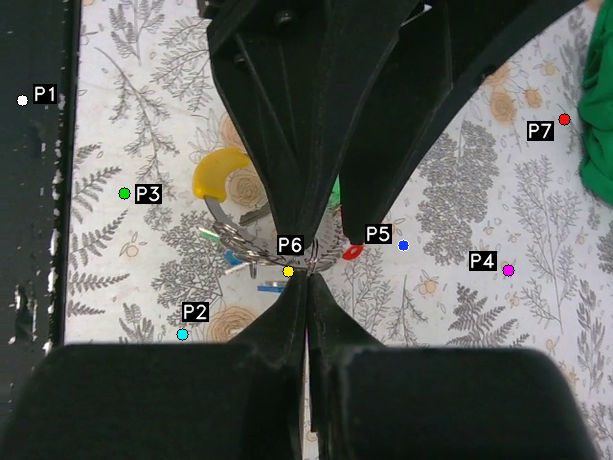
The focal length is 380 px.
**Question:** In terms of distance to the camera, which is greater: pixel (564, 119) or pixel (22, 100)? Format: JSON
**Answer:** {"answer": "pixel (564, 119)"}

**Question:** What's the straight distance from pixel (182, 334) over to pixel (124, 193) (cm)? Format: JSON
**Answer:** {"answer_cm": 10.4}

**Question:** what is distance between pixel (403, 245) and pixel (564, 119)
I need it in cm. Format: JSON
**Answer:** {"answer_cm": 21.9}

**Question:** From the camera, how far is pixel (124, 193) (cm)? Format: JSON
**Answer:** {"answer_cm": 25.1}

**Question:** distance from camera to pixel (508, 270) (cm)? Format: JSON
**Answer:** {"answer_cm": 33.6}

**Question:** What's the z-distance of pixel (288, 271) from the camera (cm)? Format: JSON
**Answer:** {"answer_cm": 28.0}

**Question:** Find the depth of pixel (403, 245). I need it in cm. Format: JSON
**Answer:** {"answer_cm": 30.7}

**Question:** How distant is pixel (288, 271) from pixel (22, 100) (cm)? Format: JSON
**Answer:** {"answer_cm": 20.7}

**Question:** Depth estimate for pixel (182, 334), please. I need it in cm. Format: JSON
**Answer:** {"answer_cm": 25.7}

